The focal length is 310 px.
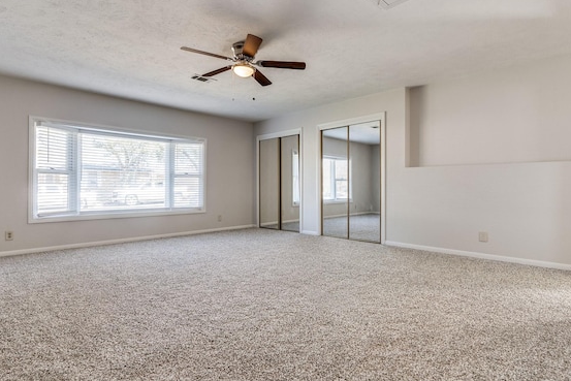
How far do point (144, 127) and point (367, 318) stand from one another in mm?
4941

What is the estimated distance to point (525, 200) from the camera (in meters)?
3.81

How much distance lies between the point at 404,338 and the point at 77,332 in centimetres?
203

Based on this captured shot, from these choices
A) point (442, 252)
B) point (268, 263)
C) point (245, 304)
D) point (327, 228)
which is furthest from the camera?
point (327, 228)

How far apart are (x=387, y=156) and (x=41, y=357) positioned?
4.67 metres

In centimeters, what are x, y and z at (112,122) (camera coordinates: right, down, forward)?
(-286, -112, 512)

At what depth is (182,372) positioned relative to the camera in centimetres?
152

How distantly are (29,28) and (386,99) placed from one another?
450 cm

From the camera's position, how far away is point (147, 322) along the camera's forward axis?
6.84ft

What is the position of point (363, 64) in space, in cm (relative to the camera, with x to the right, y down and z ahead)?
(96, -154, 391)

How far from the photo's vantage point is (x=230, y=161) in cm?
682

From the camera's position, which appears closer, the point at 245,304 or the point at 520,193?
the point at 245,304

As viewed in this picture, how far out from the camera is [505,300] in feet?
8.35

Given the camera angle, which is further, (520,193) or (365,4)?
(520,193)

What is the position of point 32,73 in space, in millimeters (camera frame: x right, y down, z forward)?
(-3316, -1524, 4067)

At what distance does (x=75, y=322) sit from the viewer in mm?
2078

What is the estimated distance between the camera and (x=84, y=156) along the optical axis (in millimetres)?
4867

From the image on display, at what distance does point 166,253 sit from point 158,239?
1.35m

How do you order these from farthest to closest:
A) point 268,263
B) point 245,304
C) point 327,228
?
point 327,228 > point 268,263 > point 245,304

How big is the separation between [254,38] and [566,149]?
3.74 m

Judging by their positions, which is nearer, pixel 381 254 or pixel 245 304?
pixel 245 304

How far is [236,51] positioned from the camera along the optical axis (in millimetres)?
3216

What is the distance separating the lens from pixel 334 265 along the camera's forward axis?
3.65m
